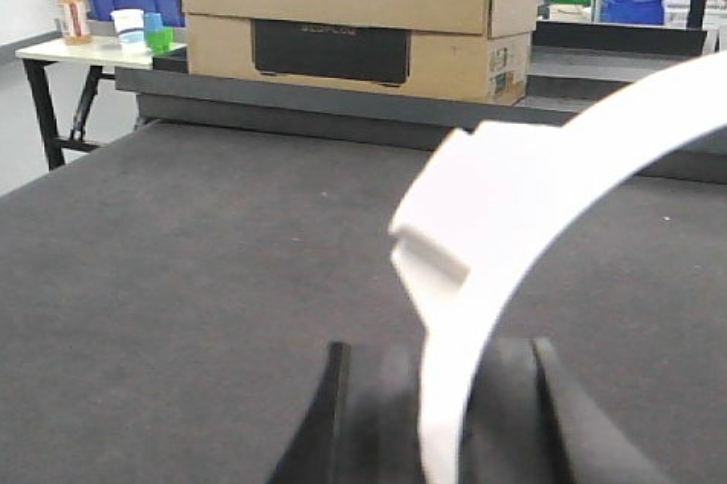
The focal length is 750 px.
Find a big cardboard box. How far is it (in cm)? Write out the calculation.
Location: (393, 9)
Edges: (184, 3), (535, 17)
Apparent size = √((535 - 184)² + (17 - 3)²) = 351 px
Real size ≈ 50.9 cm
Depth = focal length · real size / apparent size = 750 · 50.9 / 351 = 108.8 cm
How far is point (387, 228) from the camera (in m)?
0.826
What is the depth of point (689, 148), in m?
0.904
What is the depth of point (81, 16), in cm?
174.9
